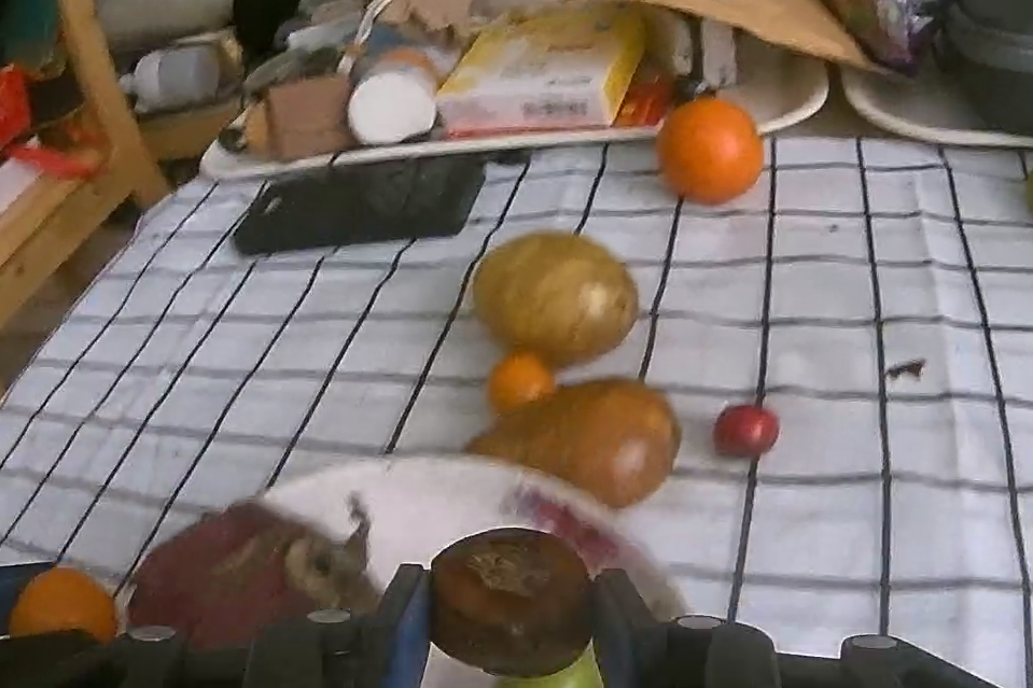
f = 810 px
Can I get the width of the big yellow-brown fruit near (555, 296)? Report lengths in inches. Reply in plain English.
The physical width of the big yellow-brown fruit near (555, 296) comes out to 2.5in.
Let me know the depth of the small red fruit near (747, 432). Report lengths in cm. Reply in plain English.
The small red fruit near (747, 432) appears at a camera distance of 26.0cm.
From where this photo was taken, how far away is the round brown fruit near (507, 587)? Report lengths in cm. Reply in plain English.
The camera is separated from the round brown fruit near (507, 587) by 12.5cm.
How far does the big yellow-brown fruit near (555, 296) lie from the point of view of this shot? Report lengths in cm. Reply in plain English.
The distance from the camera to the big yellow-brown fruit near (555, 296) is 29.3cm.
